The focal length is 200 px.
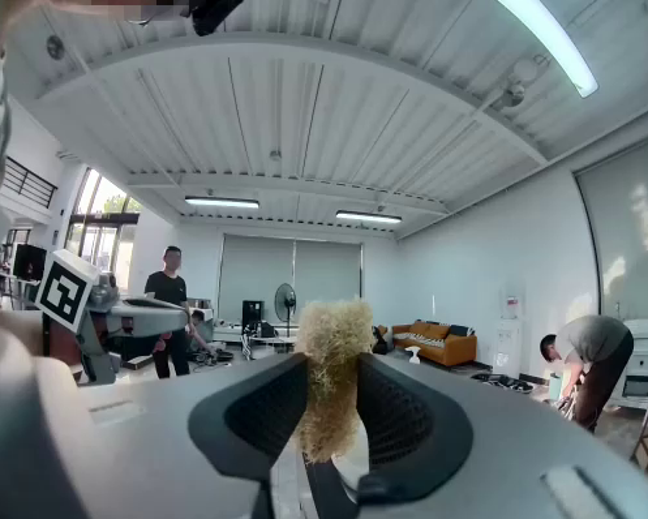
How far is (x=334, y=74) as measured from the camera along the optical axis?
3.888ft

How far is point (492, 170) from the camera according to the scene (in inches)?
77.44

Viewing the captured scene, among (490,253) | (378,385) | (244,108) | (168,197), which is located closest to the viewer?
(378,385)

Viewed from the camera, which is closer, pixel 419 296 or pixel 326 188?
pixel 326 188

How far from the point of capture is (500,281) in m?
2.170

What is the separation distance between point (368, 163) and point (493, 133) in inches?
58.44

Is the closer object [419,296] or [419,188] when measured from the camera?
[419,188]

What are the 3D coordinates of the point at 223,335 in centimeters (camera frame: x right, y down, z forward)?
(-218.1, 164.4, 388.2)

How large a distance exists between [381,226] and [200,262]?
173.71 inches

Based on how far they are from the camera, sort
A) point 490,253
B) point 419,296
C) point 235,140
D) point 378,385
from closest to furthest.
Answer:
1. point 378,385
2. point 235,140
3. point 490,253
4. point 419,296

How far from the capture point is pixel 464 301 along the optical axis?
281.6 cm

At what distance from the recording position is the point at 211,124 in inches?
65.89

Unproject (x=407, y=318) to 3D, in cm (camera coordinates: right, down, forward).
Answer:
(200.9, 144.6, 441.5)

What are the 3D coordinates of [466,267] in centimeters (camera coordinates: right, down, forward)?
(236.5, 14.5, 282.6)

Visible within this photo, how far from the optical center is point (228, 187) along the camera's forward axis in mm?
2636

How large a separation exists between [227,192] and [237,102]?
190.9 centimetres

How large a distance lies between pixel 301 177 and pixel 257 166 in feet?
2.105

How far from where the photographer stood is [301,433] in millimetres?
106

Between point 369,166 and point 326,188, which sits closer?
point 369,166

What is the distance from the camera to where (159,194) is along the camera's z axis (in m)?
3.091

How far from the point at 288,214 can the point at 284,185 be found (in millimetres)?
1457

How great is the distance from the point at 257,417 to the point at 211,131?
2.532 meters

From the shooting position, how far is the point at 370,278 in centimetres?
473.5
